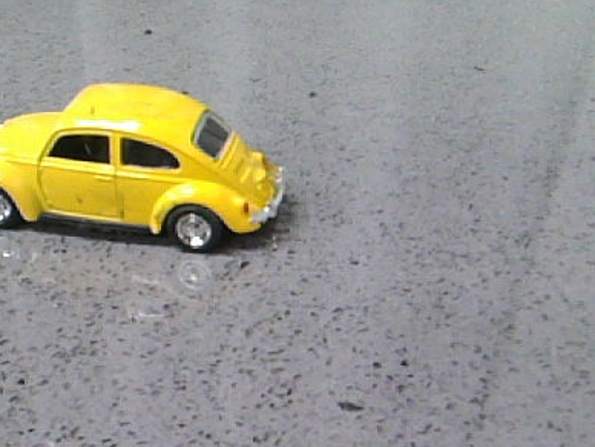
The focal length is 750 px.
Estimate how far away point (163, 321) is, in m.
0.217
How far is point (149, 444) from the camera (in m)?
0.180
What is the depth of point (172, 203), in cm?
23.6
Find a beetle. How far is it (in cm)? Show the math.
Location: (121, 165)
Endpoints: (115, 225), (131, 84)
Apparent span = √((131 − 115)² + (225 − 84)²) = 142 px
Physical span ≈ 4.7 cm
Depth = focal length × physical span / apparent span = 750 × 4.7 / 142 = 24.8 cm
